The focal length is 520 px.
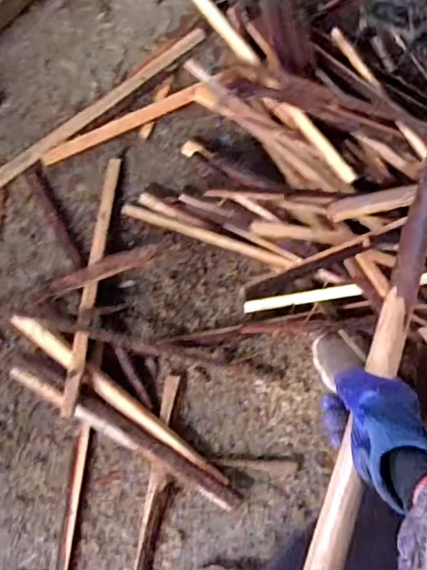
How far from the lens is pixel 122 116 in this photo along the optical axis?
1.05 m

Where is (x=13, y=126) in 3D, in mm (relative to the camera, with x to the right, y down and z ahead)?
(-403, -319, 1063)

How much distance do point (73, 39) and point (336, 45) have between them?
522 mm

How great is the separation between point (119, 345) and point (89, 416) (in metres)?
0.14

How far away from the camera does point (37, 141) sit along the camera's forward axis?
3.440ft

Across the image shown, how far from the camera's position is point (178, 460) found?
3.099 feet

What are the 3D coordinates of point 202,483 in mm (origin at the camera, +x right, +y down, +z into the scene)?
(-21, 371, 942)

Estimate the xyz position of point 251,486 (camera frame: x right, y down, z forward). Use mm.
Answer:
(71, 377, 945)

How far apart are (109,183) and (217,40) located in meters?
0.36

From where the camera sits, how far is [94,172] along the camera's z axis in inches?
40.93

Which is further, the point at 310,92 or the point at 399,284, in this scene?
the point at 310,92

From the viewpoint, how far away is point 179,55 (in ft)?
3.51

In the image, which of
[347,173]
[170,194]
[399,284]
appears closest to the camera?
[399,284]

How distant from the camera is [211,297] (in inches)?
39.17

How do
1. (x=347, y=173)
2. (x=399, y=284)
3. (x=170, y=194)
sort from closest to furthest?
(x=399, y=284) < (x=347, y=173) < (x=170, y=194)

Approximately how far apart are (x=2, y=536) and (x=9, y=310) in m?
0.42

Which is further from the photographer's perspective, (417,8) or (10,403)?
(417,8)

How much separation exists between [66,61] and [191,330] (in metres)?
0.60

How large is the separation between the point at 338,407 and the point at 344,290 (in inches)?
18.97

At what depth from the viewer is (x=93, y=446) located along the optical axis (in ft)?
3.14

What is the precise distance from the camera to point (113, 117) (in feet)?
3.45

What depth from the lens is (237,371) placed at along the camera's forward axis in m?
0.97
